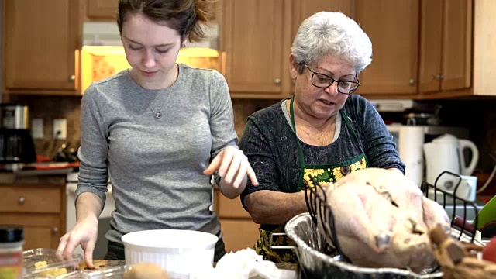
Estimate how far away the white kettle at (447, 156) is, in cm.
288.3
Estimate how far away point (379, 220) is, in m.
0.84
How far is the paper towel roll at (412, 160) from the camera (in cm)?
301.2
